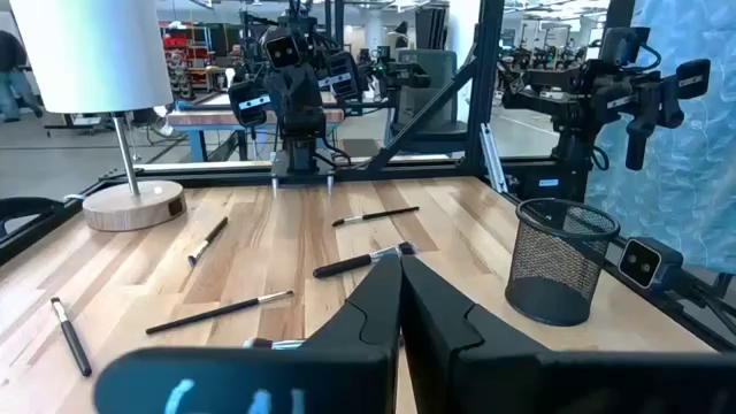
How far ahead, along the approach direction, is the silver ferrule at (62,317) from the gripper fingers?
~19.9 cm.
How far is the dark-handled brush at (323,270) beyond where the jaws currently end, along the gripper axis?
~28.5 cm.
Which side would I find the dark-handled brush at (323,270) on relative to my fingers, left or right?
Left.
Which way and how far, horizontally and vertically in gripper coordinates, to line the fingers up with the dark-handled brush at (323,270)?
Left by 6.5 cm and down by 15.7 cm.
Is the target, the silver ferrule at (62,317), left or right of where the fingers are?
Left.
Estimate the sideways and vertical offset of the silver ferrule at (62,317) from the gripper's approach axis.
Left by 30.6 cm and down by 16.1 cm.
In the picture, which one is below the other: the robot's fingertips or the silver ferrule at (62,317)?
The silver ferrule at (62,317).
